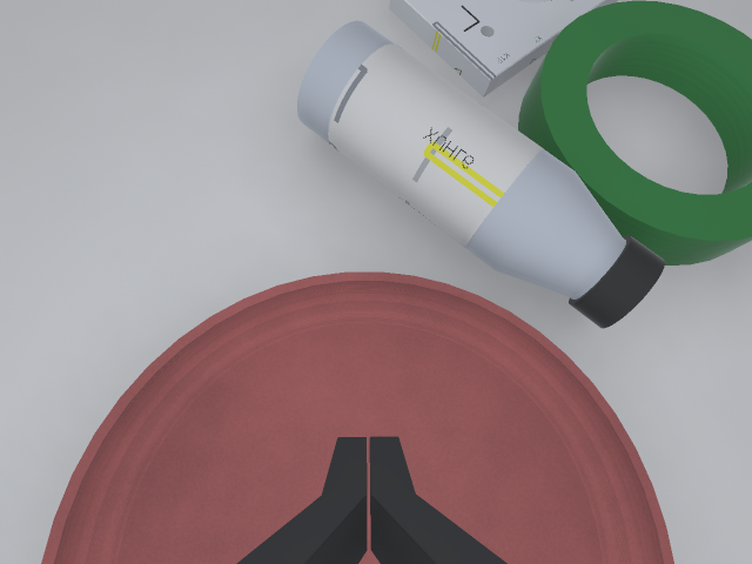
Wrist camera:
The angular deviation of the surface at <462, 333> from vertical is 55°.
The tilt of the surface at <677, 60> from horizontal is 90°.
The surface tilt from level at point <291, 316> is 41°.
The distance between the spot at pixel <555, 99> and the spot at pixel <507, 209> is 0.065 metres.
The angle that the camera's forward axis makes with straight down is 20°.
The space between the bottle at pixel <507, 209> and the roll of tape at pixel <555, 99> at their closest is 0.004 metres.
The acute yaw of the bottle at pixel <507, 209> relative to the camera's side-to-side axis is 39°.
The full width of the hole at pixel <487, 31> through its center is 0.006 metres.
